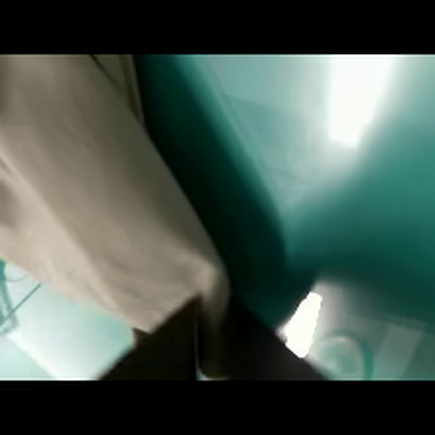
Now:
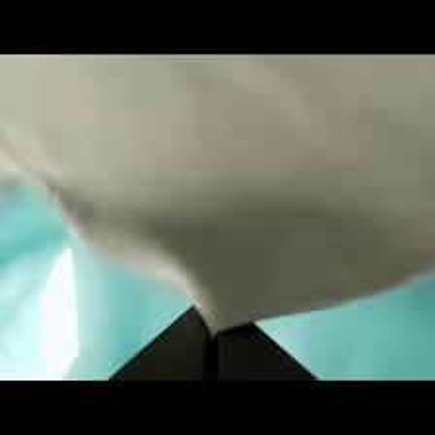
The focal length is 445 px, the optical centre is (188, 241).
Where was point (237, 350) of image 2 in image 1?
on the gripper
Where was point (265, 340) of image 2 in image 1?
on the gripper
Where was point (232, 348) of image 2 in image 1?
on the gripper
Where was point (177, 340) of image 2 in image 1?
on the gripper
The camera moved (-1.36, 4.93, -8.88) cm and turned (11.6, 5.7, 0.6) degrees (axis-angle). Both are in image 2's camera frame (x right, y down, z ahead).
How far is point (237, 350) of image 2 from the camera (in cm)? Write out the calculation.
Match in image 1: it moves with the camera, so can't triangulate
Depth ≈ 12.4 cm
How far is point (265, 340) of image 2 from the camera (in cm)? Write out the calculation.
Match in image 1: it moves with the camera, so can't triangulate
Depth ≈ 12.9 cm
